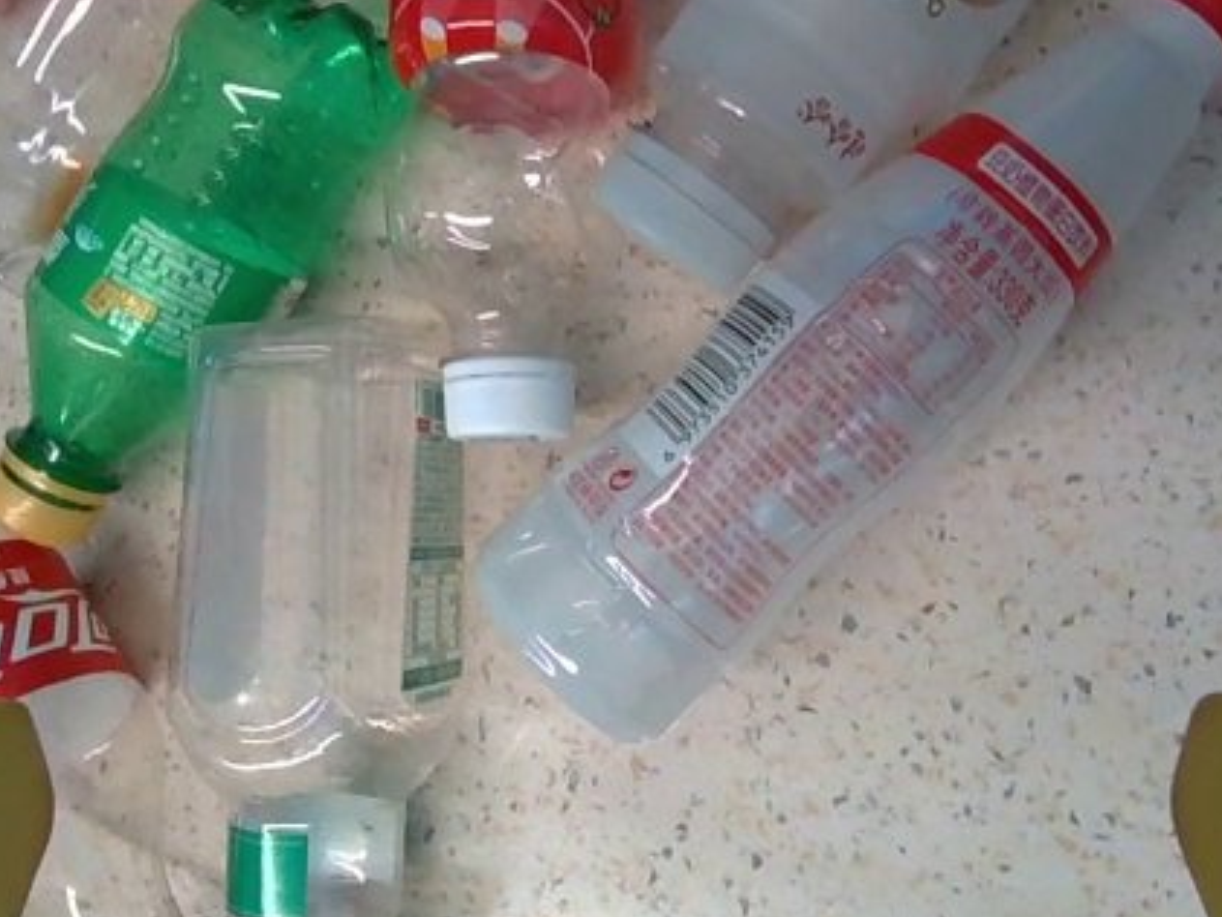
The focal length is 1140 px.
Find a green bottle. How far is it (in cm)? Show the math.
Location: (216, 204)
Endpoints: (16, 532), (336, 7)
Apparent size = √((336 - 16)² + (532 - 7)²) = 615 px
Real size ≈ 15.8 cm
Distance = focal length × real size / apparent size = 1140 × 15.8 / 615 = 29.3 cm
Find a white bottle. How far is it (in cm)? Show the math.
Location: (860, 358)
Endpoints: (807, 228), (987, 413)
Apparent size = √((987 - 807)² + (413 - 228)²) = 258 px
Real size ≈ 5.1 cm
Distance = focal length × real size / apparent size = 1140 × 5.1 / 258 = 22.5 cm
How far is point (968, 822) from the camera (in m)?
0.243
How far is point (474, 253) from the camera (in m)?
0.265
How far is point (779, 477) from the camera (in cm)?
21.6
